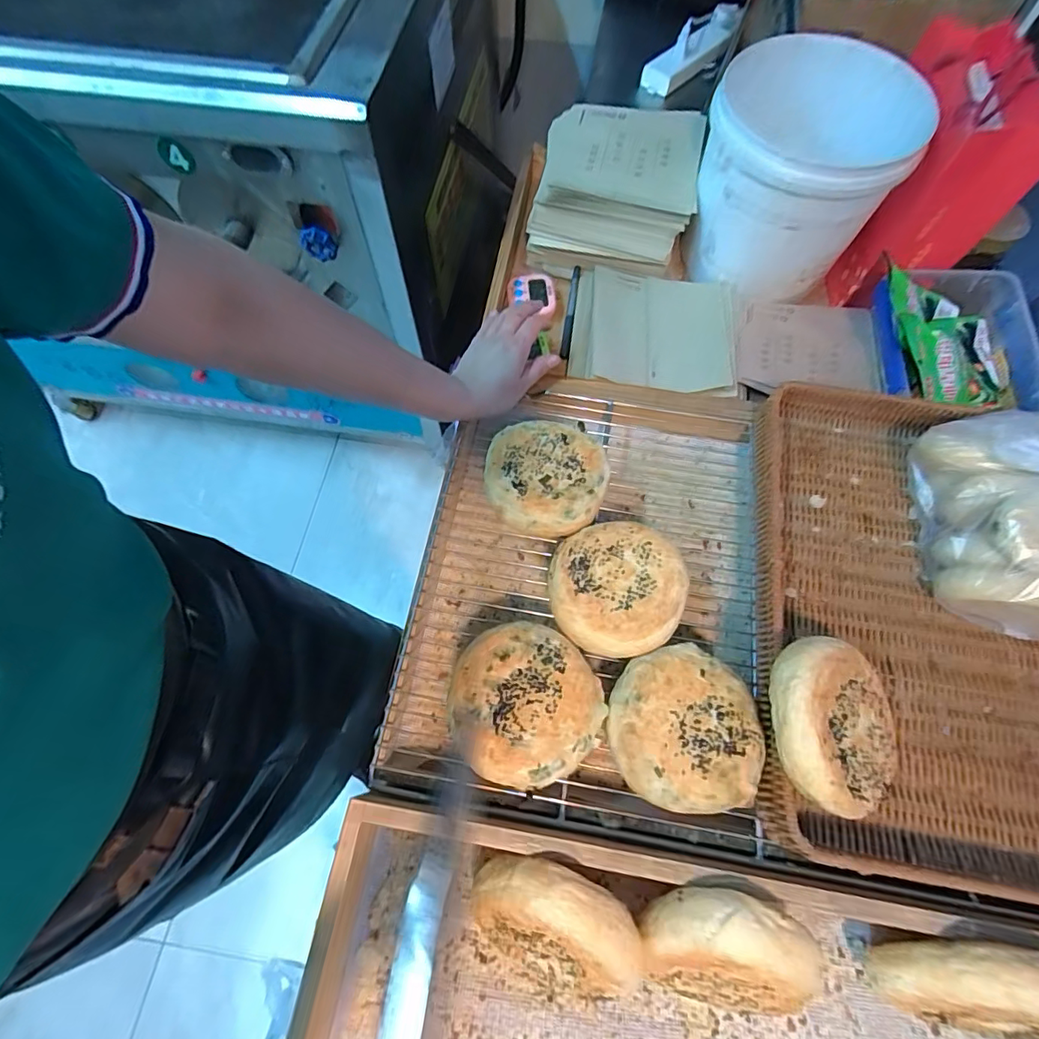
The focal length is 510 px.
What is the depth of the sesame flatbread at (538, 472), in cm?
47.1
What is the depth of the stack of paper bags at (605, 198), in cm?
65.5
